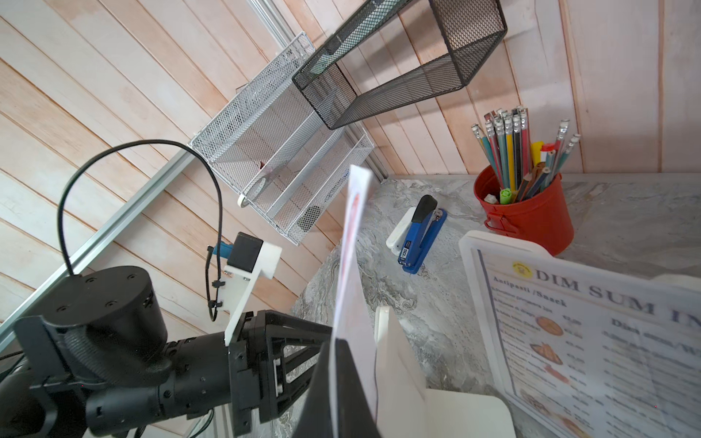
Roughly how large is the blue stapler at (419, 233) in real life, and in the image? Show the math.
Physical size: about 14.7 cm
Opposite edges: (402, 267), (436, 201)
Apparent size = sqrt((436 - 402)^2 + (267 - 201)^2) = 74 px
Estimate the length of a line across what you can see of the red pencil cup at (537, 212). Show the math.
Physical size: about 11.4 cm
Opposite edges: (482, 206), (569, 216)
Apparent size = sqrt((569 - 482)^2 + (216 - 206)^2) = 88 px
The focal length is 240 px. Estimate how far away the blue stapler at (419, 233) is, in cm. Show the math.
Distance = focal length * physical size / apparent size = 240 * 14.7 / 74 = 47.7 cm
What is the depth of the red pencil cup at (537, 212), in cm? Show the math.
Distance = focal length * physical size / apparent size = 240 * 11.4 / 88 = 31.1 cm
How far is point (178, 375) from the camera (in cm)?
19.5
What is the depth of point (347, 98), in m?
0.590
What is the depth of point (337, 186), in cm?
65.7
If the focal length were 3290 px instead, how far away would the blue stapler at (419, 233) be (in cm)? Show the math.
Distance = focal length * physical size / apparent size = 3290 * 14.7 / 74 = 653.6 cm
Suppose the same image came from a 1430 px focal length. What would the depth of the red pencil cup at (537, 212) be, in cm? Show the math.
Distance = focal length * physical size / apparent size = 1430 * 11.4 / 88 = 185.2 cm
